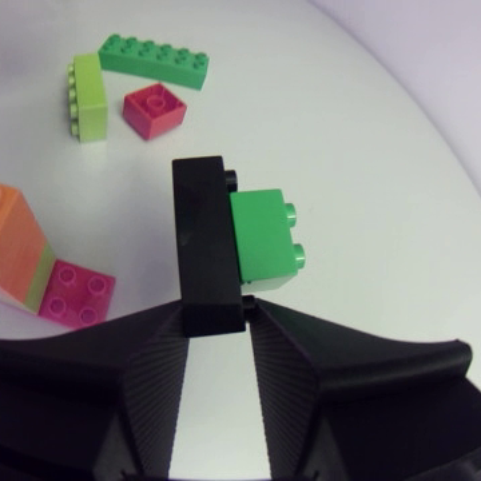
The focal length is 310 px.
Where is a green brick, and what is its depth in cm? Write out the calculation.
Pixel: (266, 241)
Endpoints: (261, 190), (274, 278)
Size in pixels = √((274 − 261)² + (278 − 190)²) = 89 px
Actual size ≈ 3.6 cm
Depth = focal length × actual size ÷ size in pixels = 310 × 3.6 ÷ 89 = 12.5 cm
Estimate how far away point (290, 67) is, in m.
0.323
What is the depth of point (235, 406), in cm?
14.0
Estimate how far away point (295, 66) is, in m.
0.331
